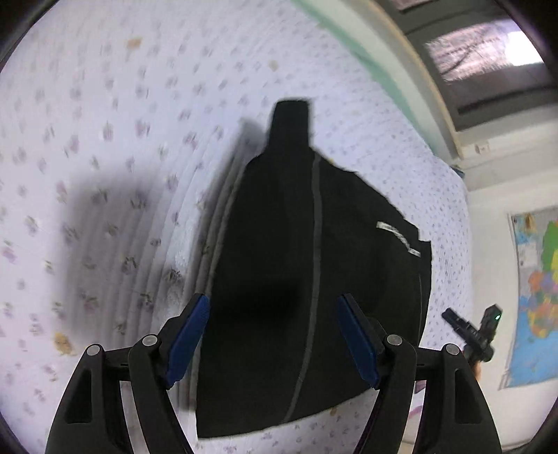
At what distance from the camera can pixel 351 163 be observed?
1.231ft
